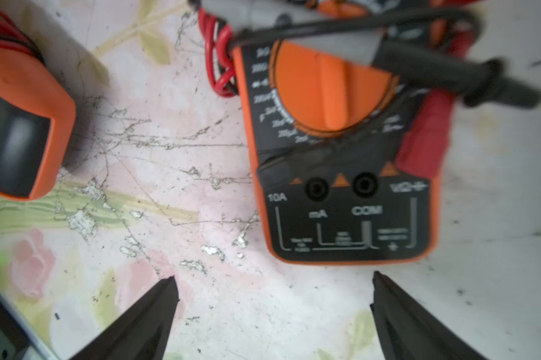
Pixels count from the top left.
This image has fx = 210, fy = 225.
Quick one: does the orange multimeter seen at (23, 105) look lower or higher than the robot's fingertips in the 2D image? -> Higher
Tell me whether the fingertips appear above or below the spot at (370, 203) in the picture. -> Below
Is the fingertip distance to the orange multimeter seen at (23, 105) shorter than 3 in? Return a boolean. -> False
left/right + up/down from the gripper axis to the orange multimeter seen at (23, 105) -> Left: 5.2 in; up: 2.7 in
